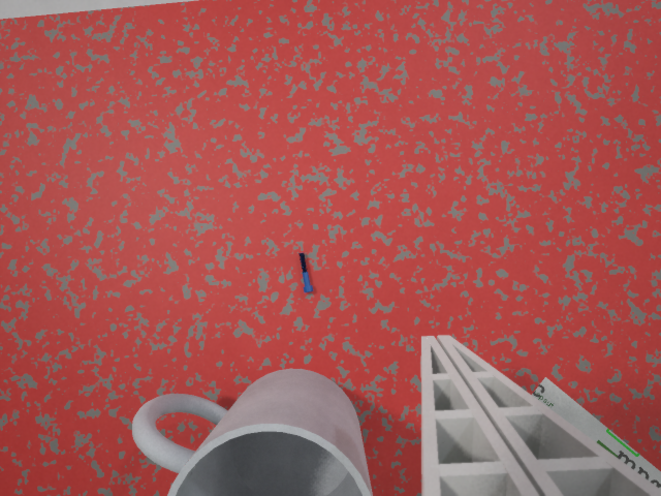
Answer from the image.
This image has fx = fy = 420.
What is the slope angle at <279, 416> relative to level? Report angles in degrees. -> 90 deg
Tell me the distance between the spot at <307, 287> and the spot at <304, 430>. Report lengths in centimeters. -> 11.2 centimetres
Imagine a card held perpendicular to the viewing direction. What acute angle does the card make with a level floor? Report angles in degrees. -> 5 deg
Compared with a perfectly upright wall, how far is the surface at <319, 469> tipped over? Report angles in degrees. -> 90 deg
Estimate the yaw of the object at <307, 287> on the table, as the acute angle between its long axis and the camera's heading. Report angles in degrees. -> 7 deg
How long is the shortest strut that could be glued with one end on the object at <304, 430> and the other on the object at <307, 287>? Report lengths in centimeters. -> 4.9 centimetres
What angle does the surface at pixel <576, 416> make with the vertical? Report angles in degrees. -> 90 deg
